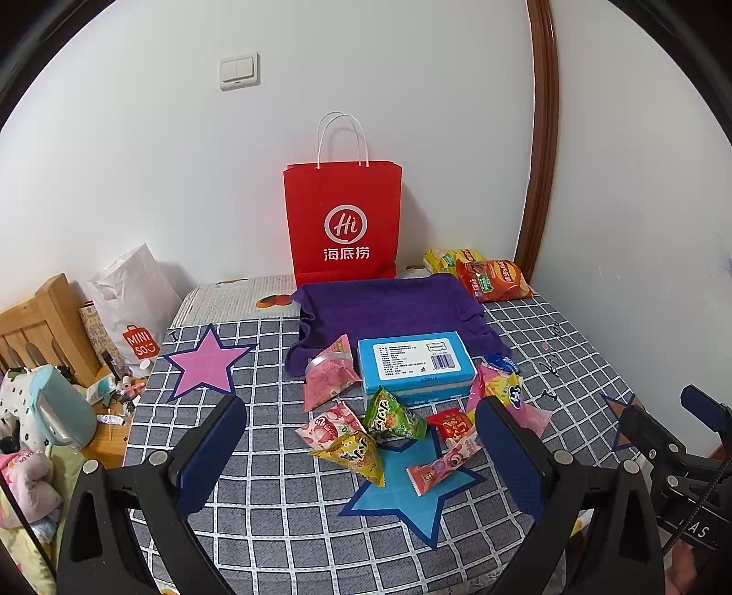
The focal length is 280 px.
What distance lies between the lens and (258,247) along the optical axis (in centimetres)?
63.7

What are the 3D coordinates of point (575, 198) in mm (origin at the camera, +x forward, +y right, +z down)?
(546, 581, -324)

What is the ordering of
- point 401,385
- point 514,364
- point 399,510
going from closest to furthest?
1. point 399,510
2. point 401,385
3. point 514,364

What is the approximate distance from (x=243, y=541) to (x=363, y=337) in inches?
14.60

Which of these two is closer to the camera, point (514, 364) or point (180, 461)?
point (180, 461)

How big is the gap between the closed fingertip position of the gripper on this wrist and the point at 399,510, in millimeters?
220

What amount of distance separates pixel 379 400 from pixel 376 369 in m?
0.043

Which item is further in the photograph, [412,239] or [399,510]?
[412,239]

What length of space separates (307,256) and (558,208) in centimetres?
70.7

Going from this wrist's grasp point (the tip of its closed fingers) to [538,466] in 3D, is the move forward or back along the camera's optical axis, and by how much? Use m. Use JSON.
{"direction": "back", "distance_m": 0.070}

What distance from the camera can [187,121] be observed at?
41.3cm

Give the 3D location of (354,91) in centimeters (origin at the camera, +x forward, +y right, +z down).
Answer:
(46.3, -1.4, -48.9)

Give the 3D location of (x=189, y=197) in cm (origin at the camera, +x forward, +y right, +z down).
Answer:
(52.1, -39.7, -27.9)

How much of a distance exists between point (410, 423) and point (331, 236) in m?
0.386

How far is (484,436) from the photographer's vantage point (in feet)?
0.317

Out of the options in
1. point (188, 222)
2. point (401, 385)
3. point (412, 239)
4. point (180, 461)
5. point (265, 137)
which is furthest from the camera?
point (412, 239)

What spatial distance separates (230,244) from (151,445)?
48.6 centimetres

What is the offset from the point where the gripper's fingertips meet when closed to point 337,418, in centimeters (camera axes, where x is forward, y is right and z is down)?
(21.4, -2.9, 9.4)

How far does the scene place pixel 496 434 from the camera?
0.087 meters

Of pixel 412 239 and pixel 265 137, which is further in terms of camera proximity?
pixel 412 239

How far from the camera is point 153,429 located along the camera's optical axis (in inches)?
12.09

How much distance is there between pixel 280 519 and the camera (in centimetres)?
23.8

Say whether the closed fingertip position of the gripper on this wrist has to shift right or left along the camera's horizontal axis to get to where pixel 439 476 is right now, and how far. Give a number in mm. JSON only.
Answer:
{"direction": "right", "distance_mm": 90}

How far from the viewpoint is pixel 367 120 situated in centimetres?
51.1

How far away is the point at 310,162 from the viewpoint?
1.794 feet

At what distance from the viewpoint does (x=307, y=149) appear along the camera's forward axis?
0.527m

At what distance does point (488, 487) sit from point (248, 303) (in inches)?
22.00
